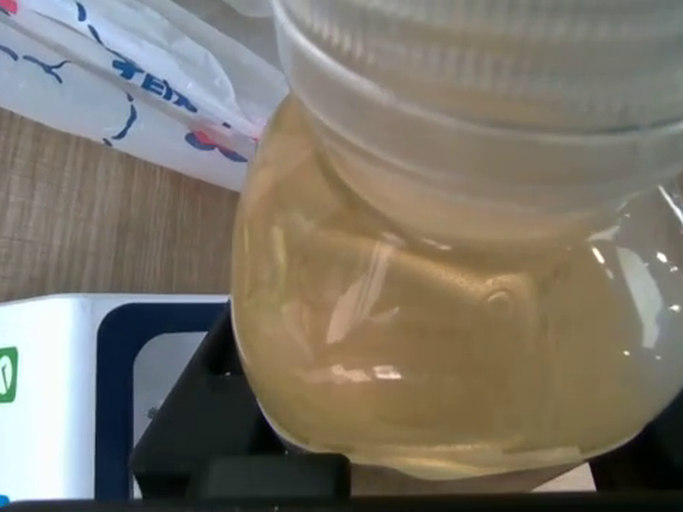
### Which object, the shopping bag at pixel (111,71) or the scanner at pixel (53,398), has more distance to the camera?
the shopping bag

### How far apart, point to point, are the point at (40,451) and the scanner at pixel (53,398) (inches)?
0.6 inches

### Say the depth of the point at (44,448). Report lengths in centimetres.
15.0 centimetres

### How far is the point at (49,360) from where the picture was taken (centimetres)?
15.6 centimetres

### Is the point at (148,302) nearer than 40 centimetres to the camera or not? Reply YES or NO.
YES

